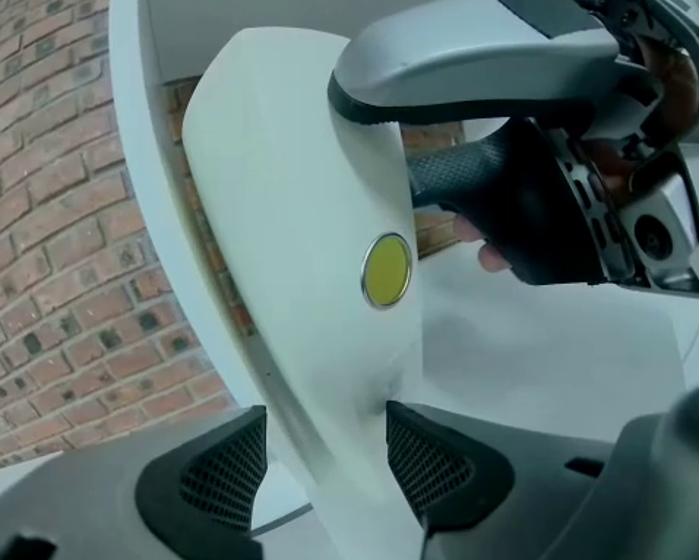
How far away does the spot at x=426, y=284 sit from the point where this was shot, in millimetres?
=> 495 millimetres.
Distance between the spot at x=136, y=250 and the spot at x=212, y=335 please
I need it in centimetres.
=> 33.4 centimetres.
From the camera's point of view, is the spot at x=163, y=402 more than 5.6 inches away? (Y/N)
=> Y.
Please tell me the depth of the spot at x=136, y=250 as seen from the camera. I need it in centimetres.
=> 26.5 centimetres.
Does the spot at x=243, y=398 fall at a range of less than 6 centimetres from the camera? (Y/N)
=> N.
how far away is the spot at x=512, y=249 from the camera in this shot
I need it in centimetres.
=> 9.5 centimetres.
